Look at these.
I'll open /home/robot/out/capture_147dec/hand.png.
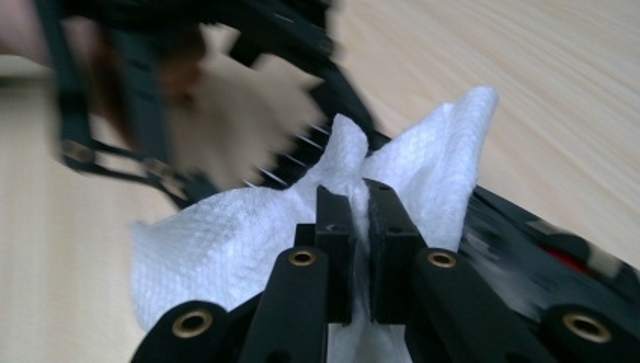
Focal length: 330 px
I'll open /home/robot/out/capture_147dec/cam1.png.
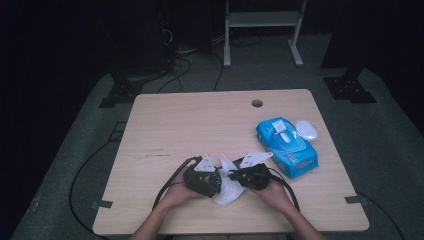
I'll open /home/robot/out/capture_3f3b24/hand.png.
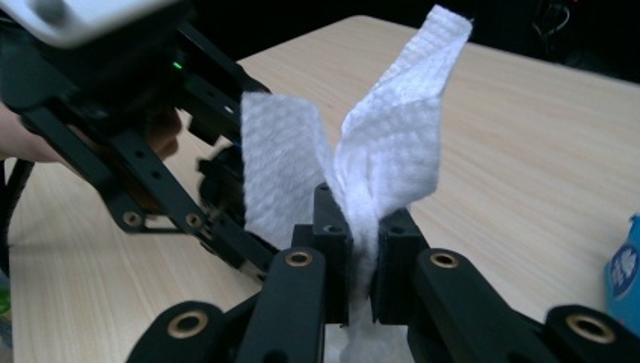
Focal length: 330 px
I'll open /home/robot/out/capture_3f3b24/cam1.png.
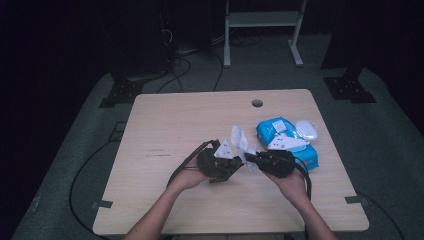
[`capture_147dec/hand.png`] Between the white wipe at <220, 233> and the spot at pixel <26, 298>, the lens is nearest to the white wipe at <220, 233>.
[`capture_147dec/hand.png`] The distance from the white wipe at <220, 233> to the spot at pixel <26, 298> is 11.0 cm.
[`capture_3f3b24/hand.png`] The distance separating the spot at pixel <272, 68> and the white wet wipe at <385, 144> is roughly 45.5 cm.
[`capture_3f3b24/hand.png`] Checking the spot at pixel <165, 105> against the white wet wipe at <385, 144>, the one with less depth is the white wet wipe at <385, 144>.
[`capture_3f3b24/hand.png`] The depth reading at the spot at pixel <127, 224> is 12.5 cm.
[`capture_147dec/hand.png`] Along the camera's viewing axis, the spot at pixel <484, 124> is 10.9 cm out.
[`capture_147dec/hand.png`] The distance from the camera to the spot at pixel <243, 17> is 13.1 cm.
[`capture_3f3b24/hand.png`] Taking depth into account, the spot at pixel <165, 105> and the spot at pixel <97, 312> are 17.8 cm apart.
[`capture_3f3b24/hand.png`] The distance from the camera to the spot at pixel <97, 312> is 23.5 cm.
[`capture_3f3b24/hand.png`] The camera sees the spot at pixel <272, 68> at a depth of 50.4 cm.
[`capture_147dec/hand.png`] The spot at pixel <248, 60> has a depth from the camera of 15.5 cm.
